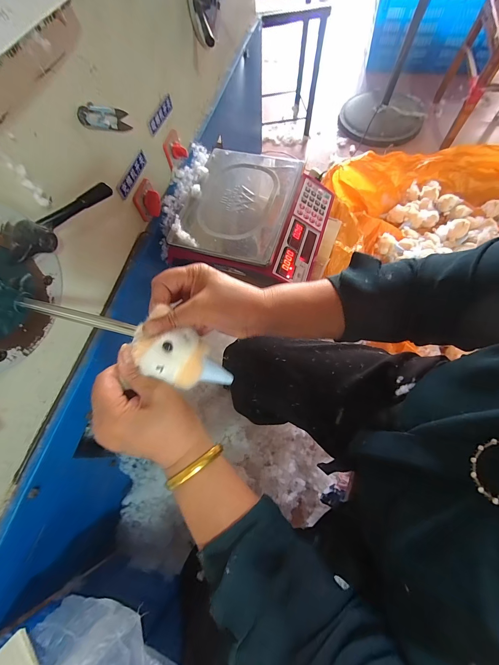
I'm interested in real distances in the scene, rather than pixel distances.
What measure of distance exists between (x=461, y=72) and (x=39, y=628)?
8.529 ft

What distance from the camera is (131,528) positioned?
0.683 metres

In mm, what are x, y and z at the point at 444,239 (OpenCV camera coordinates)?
(783, -371, 1141)

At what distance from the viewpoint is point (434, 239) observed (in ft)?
3.704

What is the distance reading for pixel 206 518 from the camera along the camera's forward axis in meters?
0.245

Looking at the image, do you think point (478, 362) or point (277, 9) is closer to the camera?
point (478, 362)

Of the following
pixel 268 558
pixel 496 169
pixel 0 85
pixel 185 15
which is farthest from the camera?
pixel 496 169

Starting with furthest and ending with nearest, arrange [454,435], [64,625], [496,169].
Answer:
[496,169] > [64,625] > [454,435]

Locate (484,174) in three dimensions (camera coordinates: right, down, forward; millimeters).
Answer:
(1056, -711, 1280)

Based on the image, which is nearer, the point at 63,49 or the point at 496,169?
the point at 63,49

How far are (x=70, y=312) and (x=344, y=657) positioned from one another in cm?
37.3

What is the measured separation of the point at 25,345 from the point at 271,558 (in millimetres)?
380

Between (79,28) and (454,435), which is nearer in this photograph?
(454,435)

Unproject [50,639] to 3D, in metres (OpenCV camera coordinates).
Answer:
(-0.277, 0.428, 0.396)

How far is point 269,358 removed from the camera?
17.80 inches

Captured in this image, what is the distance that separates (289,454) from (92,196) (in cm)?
78.2

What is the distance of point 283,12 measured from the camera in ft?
3.383

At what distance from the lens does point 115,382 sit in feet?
0.843

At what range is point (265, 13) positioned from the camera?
3.349ft

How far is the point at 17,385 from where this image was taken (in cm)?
38.7

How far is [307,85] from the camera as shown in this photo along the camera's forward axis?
1352 millimetres

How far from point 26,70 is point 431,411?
52.6cm

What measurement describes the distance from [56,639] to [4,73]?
702 millimetres
